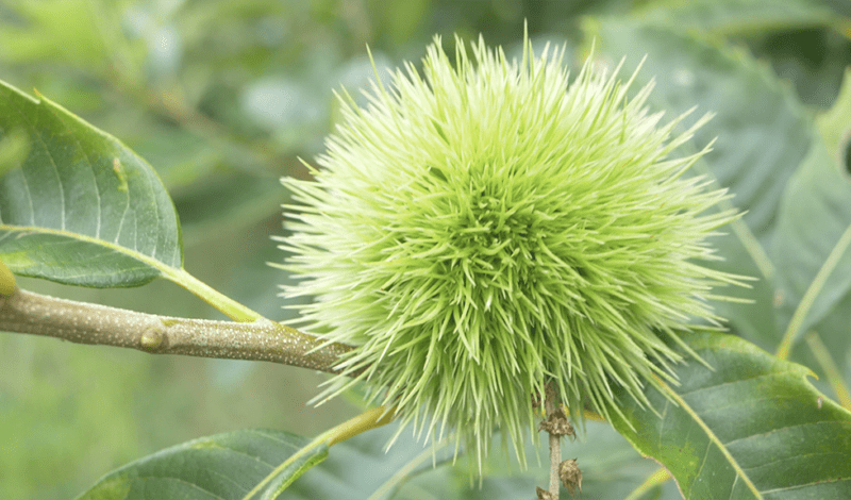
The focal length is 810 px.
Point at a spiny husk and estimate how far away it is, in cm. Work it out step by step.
Position in the image: (502, 243)
Edge pixels: (285, 249), (735, 214)
Apparent span = √((735 - 285)² + (249 - 214)²) = 451 px
Actual span ≈ 6.1 cm
Distance from the camera = focal length · actual span / apparent span = 810 · 6.1 / 451 = 11.0 cm
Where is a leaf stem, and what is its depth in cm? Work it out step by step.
Position in the image: (211, 295)
Edge pixels: (160, 267), (264, 319)
Apparent span = √((264 - 160)² + (319 - 267)²) = 116 px
Actual span ≈ 1.6 cm
Distance from the camera = focal length · actual span / apparent span = 810 · 1.6 / 116 = 11.2 cm
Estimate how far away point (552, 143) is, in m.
0.110
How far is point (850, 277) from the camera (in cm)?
13.8
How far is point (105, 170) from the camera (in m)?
0.117
